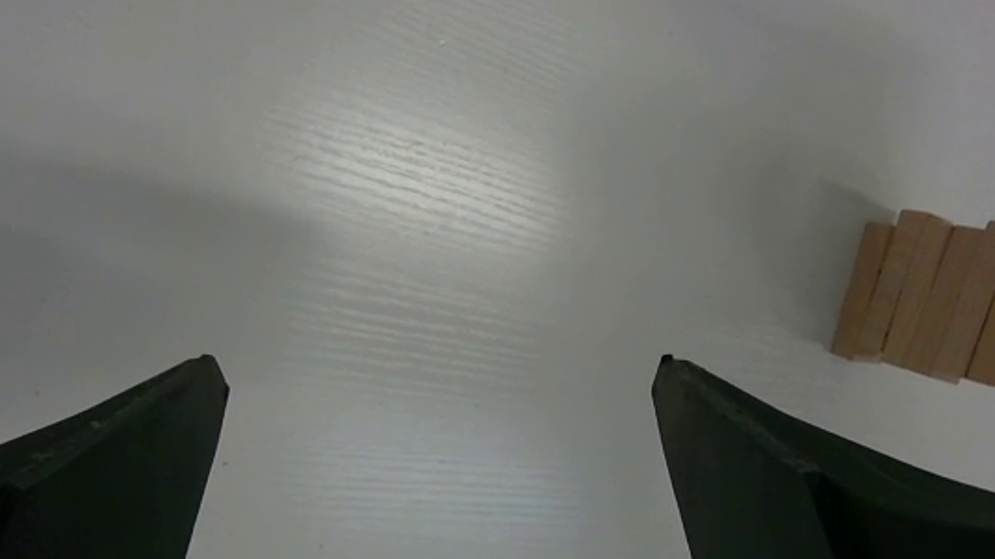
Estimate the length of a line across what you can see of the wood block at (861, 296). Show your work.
True span ~ 7.3 cm
Endpoints: (853, 359), (871, 223)
Span in the image = sqrt((871 - 853)**2 + (359 - 223)**2) = 137 px
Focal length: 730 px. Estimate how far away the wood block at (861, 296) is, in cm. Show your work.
Distance = focal length * true span / span in the image = 730 * 7.3 / 137 = 38.9 cm
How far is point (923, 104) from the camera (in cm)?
38.3
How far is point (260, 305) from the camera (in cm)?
26.9
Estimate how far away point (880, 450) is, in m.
0.43
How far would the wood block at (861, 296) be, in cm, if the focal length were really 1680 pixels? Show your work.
Distance = focal length * true span / span in the image = 1680 * 7.3 / 137 = 89.5 cm
